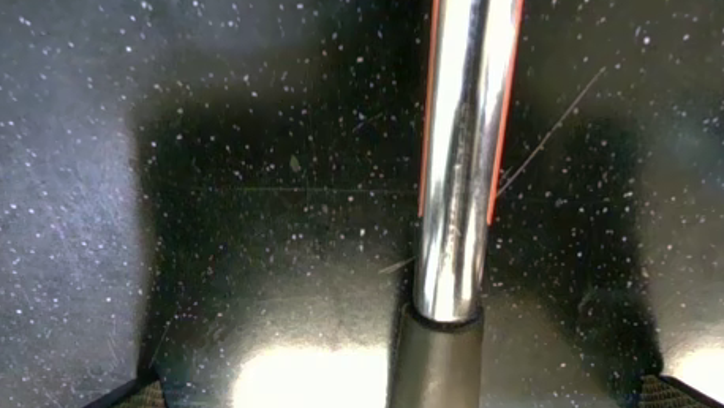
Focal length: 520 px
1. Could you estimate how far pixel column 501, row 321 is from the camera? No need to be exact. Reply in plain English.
From the viewpoint of this photo, pixel column 501, row 321 is 4 inches away.
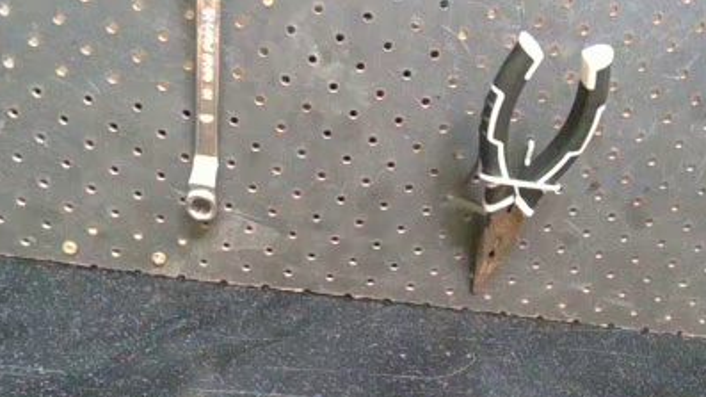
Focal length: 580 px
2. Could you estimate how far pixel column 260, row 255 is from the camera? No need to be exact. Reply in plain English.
From the viewpoint of this photo, pixel column 260, row 255 is 14 inches away.
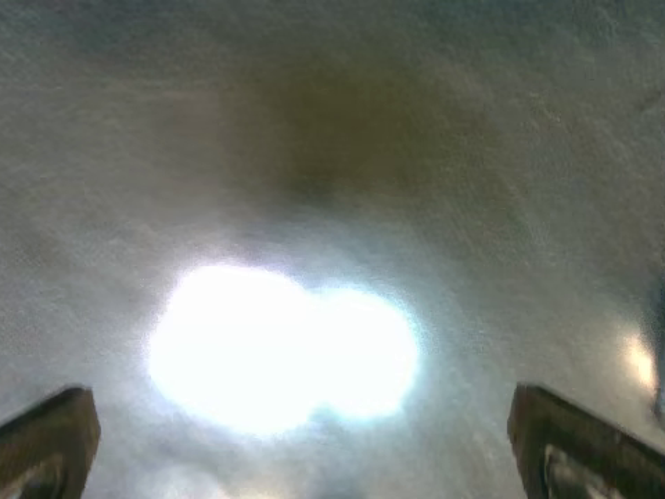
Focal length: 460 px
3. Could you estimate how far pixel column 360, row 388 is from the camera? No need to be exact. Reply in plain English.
From the viewpoint of this photo, pixel column 360, row 388 is 10 inches away.
